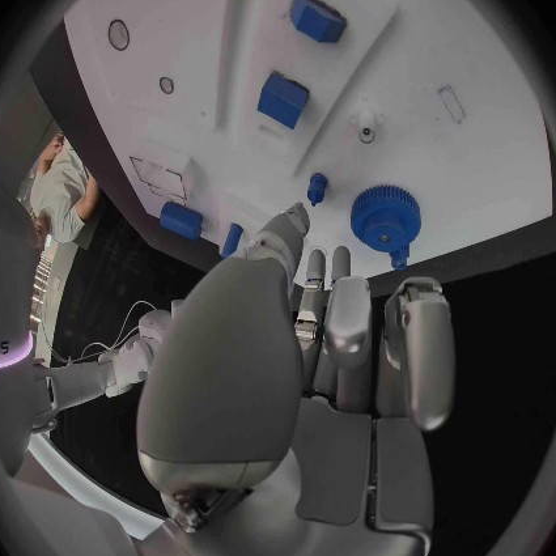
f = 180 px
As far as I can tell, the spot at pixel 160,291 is 1014 millimetres from the camera.
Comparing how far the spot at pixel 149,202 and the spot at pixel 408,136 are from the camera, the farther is the spot at pixel 149,202.
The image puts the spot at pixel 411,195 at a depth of 107 millimetres.
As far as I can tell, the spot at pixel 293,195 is 158 millimetres from the camera.
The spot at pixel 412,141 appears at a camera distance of 78 millimetres.
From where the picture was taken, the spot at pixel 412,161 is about 87 millimetres away.
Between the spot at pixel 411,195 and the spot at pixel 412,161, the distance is 26 millimetres.
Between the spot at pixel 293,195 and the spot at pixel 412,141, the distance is 104 millimetres.
